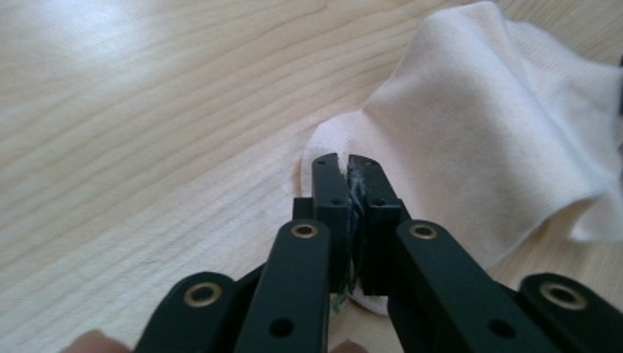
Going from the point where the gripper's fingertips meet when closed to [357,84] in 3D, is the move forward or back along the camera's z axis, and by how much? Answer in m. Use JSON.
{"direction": "forward", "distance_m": 0.040}

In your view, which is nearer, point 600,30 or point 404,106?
point 404,106

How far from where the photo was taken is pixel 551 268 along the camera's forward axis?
0.13 m

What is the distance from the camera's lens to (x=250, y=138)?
0.12 meters

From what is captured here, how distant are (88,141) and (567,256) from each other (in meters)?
0.19

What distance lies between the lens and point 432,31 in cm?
10.8

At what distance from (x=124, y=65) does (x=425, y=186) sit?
0.414 ft

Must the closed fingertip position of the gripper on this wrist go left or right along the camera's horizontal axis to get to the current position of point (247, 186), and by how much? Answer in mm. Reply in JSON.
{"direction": "left", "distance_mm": 32}

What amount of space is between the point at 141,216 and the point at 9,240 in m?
0.03

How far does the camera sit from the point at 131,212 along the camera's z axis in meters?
0.10

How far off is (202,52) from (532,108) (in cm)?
12.8

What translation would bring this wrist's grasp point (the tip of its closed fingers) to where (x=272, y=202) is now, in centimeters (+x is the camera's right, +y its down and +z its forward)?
(-2.3, 0.2, 0.0)

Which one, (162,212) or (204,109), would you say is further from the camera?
(204,109)

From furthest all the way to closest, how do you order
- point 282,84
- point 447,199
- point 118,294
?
point 282,84
point 447,199
point 118,294

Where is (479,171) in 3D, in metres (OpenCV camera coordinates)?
(0.053, -0.002, 0.100)

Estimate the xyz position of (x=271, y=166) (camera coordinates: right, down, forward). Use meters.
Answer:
(-0.015, -0.004, 0.120)

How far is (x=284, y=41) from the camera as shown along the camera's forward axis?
0.16 metres

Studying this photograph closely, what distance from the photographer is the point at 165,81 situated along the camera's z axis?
5.01 inches

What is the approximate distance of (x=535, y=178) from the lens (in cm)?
8.9

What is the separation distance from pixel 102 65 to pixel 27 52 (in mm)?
25

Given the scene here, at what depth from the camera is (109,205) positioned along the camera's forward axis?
0.10 meters

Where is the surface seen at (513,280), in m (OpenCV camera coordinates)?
(0.073, 0.037, 0.115)

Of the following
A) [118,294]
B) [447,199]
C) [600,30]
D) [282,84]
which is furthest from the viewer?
[600,30]

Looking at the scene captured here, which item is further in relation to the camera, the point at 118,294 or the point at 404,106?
the point at 404,106

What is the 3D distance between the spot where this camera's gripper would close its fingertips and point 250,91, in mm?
60

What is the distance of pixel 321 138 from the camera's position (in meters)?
0.12
